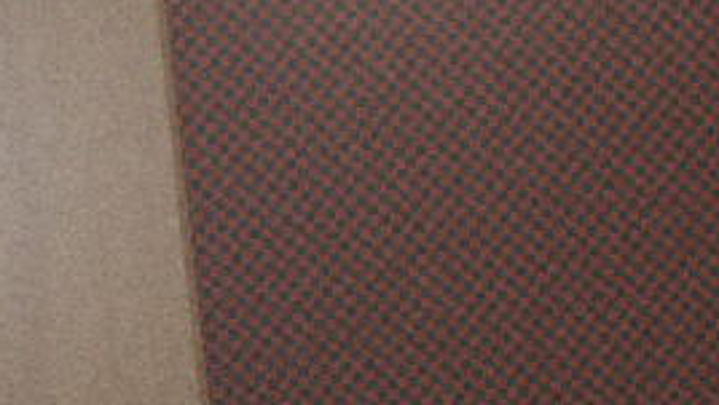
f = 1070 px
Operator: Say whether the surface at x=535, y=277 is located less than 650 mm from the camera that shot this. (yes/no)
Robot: No
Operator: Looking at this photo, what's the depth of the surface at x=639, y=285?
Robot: 45.8 in
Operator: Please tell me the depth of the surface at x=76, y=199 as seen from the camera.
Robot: 8.5 in
